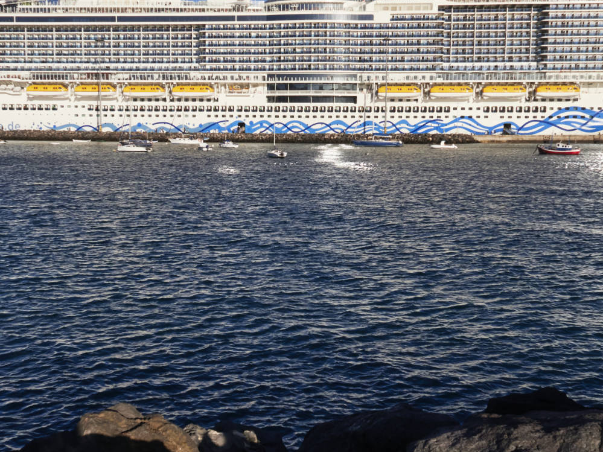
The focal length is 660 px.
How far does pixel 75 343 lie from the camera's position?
661 inches

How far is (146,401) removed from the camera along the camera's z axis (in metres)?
13.7

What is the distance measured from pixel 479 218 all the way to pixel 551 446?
103ft

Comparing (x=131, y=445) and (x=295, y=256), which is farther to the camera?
(x=295, y=256)

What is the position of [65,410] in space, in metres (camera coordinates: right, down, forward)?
(-4.79, 3.73, 13.19)

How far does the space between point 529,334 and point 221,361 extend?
8.48 metres

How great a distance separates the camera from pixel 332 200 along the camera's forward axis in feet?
141

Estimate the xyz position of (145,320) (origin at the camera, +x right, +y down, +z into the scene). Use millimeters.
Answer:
(-4460, 2697, 18691)

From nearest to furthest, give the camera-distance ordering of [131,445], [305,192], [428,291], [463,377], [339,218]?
[131,445] → [463,377] → [428,291] → [339,218] → [305,192]

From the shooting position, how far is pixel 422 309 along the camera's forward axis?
2016 centimetres

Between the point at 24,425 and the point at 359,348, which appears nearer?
the point at 24,425

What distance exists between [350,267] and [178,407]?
42.0 feet

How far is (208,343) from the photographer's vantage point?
17.1 meters

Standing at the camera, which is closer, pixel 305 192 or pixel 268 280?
pixel 268 280

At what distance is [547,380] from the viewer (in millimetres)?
15311

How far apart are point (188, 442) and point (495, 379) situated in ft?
27.6

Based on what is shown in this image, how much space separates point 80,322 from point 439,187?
119 feet

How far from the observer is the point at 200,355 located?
16.3 m

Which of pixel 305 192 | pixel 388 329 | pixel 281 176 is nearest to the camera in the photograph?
pixel 388 329

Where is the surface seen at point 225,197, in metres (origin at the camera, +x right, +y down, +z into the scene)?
(-5.01, -1.85, 43.05)

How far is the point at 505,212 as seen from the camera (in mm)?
38819

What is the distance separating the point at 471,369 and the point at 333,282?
7.95m

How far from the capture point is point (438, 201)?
141ft
